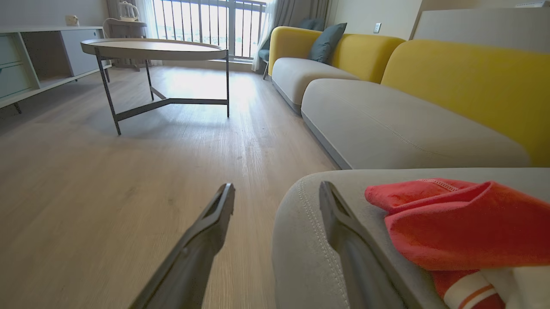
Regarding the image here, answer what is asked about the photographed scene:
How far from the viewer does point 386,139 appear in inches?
28.19

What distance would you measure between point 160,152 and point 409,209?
1.121m

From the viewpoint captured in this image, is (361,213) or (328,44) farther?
(328,44)

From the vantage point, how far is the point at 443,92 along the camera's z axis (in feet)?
3.525

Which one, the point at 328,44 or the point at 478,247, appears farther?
the point at 328,44

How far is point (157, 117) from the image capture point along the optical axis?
1.442 m

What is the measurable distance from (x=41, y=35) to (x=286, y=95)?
180.5cm

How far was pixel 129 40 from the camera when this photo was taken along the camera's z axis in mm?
1342

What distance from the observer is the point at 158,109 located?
5.138ft

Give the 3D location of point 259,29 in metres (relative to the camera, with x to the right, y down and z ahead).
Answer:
(-0.229, -1.931, 3.285)

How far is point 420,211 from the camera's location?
0.720 ft

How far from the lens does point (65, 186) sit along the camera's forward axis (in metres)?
0.808

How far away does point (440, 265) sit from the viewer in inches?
7.84

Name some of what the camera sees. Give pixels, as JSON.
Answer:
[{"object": "round coffee table", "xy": [155, 46]}]

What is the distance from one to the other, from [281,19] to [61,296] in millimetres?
3494

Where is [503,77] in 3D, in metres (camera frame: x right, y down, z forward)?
(0.939, -0.310, 0.824)

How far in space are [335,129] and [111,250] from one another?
3.201 ft

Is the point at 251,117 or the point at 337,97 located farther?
the point at 251,117
